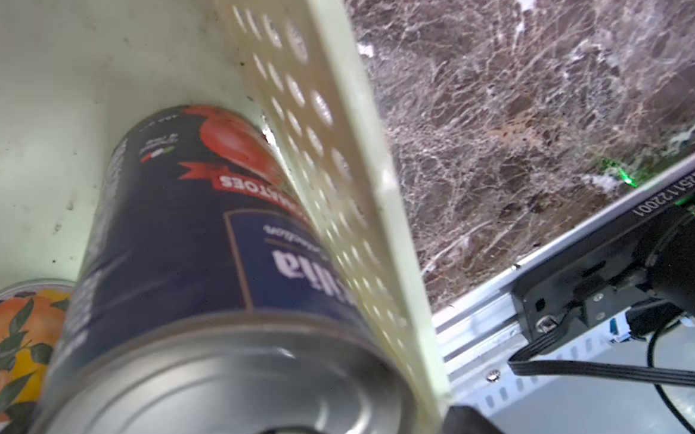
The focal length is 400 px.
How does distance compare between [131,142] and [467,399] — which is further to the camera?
[467,399]

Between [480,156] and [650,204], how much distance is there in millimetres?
126

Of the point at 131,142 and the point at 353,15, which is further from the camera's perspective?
the point at 353,15

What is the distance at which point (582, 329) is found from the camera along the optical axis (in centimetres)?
30.4

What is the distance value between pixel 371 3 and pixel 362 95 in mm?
99

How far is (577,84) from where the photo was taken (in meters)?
0.212

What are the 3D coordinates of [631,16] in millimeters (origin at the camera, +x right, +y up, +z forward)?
(119, 82, 205)

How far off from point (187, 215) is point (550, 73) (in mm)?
182

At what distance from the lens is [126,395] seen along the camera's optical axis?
5.7 centimetres

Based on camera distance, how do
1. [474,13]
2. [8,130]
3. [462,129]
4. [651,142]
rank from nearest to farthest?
[8,130], [474,13], [462,129], [651,142]

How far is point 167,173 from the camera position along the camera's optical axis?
0.092 m

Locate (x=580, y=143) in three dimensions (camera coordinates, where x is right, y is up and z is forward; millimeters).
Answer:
(112, 35, 233)

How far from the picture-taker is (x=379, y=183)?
79mm

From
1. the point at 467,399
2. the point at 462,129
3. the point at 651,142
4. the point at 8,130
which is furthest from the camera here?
the point at 467,399

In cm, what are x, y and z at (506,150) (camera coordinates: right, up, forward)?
(7.3, 3.1, 21.4)

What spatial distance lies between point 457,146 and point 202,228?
0.150m

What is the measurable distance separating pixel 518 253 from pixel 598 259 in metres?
0.050

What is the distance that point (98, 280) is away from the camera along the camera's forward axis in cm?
6.9

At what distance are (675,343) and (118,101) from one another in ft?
1.412

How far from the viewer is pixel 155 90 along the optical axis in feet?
0.415

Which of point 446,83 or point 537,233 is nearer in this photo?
point 446,83

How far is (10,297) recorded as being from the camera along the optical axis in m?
0.133

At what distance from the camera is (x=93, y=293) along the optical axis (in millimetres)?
67
